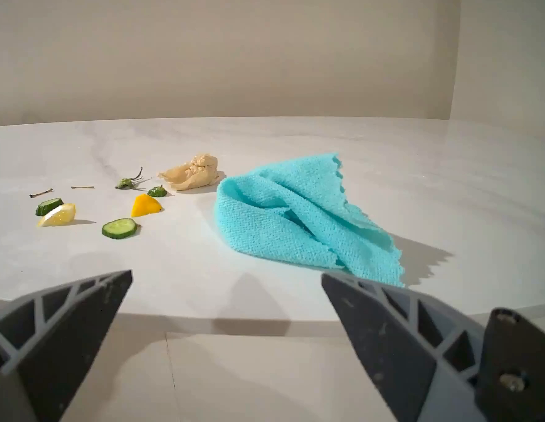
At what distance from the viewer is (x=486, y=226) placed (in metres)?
0.27

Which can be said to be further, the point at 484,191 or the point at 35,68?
the point at 35,68

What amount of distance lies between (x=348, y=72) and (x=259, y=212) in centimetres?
104.6

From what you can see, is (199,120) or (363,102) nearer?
(199,120)

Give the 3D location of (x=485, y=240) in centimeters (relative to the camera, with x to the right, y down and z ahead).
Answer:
(17.6, 2.6, 24.4)

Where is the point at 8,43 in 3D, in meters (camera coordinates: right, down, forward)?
(-0.968, -0.623, 0.843)

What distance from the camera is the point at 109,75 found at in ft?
3.16

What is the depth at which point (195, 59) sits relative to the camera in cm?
98.8

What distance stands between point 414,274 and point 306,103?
1.01 metres

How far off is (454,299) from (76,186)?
38.5cm

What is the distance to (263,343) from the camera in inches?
6.37

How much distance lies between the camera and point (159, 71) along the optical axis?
38.78 inches

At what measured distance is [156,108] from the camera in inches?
40.80

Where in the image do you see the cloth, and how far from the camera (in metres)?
(293, 218), 0.219 metres

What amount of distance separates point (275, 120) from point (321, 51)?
15.73 inches

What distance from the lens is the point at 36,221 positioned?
0.793 feet

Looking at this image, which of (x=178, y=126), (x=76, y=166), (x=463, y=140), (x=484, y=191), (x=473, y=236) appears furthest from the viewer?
(x=178, y=126)

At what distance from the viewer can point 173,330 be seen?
0.15m
